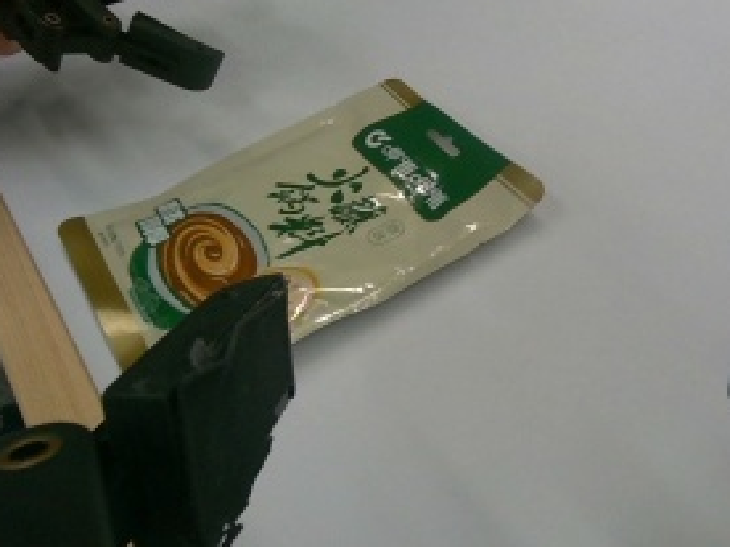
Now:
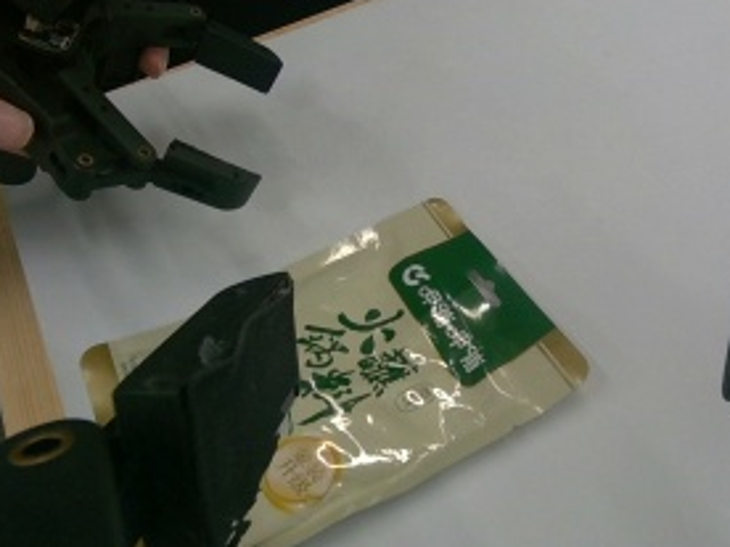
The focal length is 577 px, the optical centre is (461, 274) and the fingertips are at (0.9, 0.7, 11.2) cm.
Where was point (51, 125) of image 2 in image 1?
out of view
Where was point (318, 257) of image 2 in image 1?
[284, 134]
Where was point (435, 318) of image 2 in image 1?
[398, 170]
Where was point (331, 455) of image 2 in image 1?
[310, 280]
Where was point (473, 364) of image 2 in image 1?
[437, 203]
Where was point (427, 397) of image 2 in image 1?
[395, 231]
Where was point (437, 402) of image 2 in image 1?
[405, 235]
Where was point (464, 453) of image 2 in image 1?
[435, 268]
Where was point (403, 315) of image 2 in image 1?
[368, 171]
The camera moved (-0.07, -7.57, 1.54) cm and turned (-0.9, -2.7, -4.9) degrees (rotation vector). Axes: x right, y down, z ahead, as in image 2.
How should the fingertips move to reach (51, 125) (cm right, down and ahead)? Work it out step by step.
Match in image 1: out of view, so can't triangulate
Depth ≈ 21.4 cm
Right of the camera ≈ -15.4 cm
Down from the camera ≈ -5.6 cm
Offset = (right, down, depth) - fingertips = (-15.4, -5.6, 21.4) - (0.9, 0.7, 11.2) = (-16.3, -6.3, 10.2) cm
If I closed now, would that point be between the fingertips? no
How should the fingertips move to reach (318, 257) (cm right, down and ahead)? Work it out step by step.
Match in image 1: (284, 134)
Lens distortion: small
Corrected for the turn = (284, 134) rotated by (0.9, 2.7, 4.9) degrees = (325, 113)
Parallax in y = 113 - 257 = -144 px
Pixels from centre = 113 - 274 = -161 px
Depth = (focal length × move down - pixels from centre × move ahead) / parallax = (577 × (-7.57) - (-161) × 1.54) / (-144) = (-4367.89 - (-247.94)) / (-144) = -4119.95 / (-144) = 28.6 cm
Right of the camera = (x - centre x) × depth / focal length = (318 - 461) × 28.6 / 577 = -7.1 cm
Down from the camera = (y - centre y) × depth / focal length = (257 - 274) × 28.6 / 577 = -0.8 cm
Offset = (right, down, depth) - fingertips = (-7.1, -0.8, 28.6) - (0.9, 0.7, 11.2) = (-8.0, -1.5, 17.4) cm
If I closed now, would that point be between the fingertips? no
